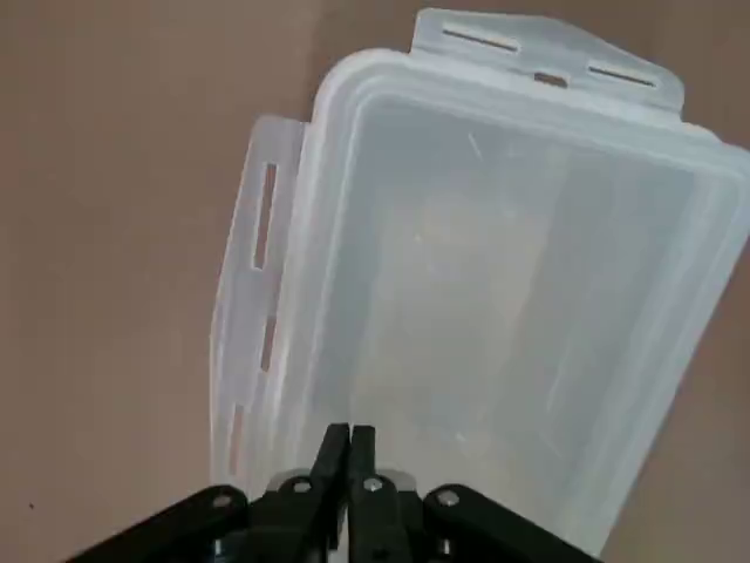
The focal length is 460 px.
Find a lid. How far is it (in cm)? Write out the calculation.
Location: (491, 270)
Edges: (232, 228), (713, 311)
Size in the image = √((713 − 232)² + (311 − 228)²) = 488 px
Physical size ≈ 27.6 cm
Depth = focal length × physical size ÷ size in the image = 460 × 27.6 ÷ 488 = 26.0 cm
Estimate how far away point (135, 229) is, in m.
0.27
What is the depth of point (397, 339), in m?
0.28
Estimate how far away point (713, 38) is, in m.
0.25
